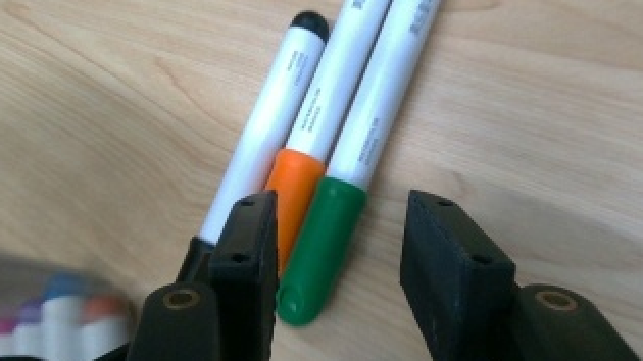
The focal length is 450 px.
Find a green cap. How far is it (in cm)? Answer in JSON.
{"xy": [321, 251], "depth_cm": 13.5}
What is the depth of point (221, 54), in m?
0.182
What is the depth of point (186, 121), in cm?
18.1
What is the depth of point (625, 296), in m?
0.119
